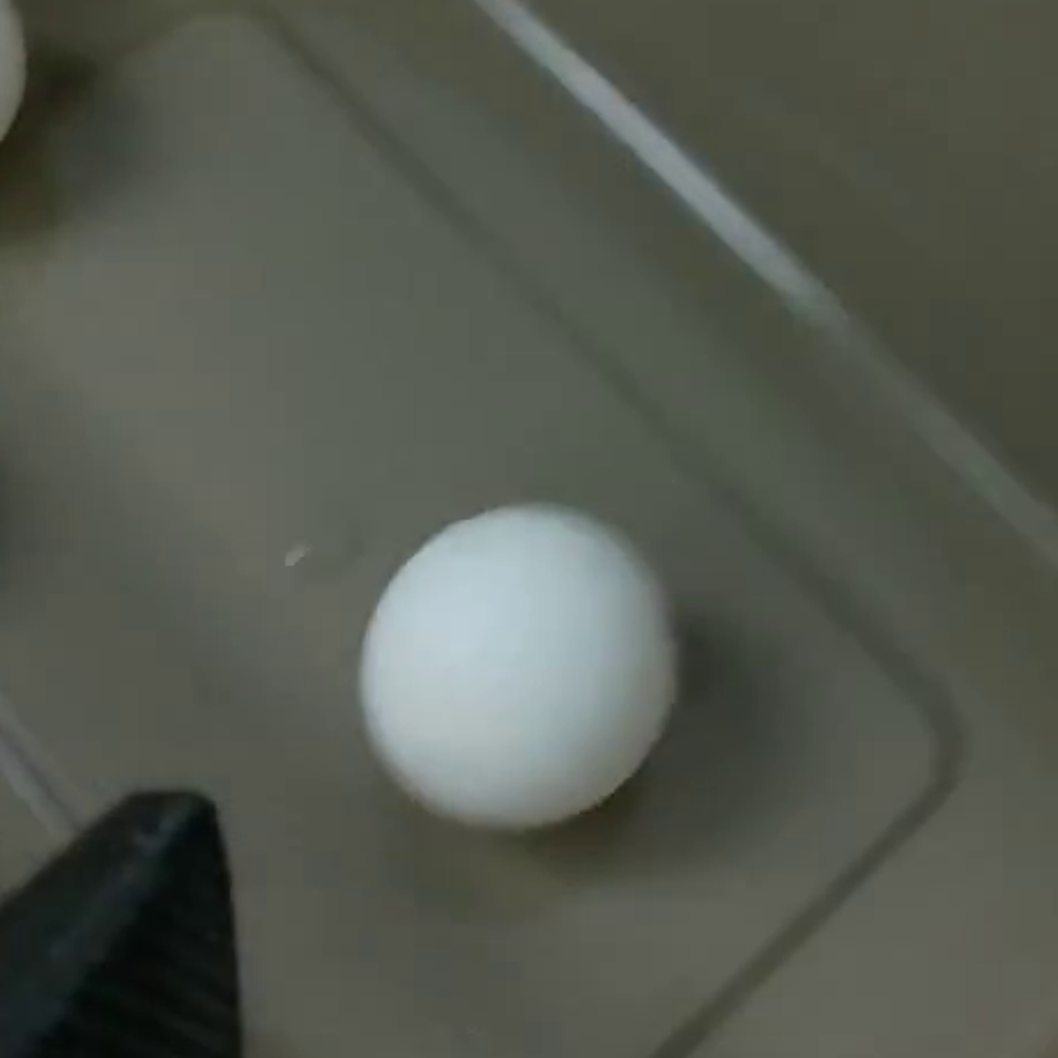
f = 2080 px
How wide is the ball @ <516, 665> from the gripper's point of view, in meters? 0.043 meters.
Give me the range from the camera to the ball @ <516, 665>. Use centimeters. 26.4 centimeters.
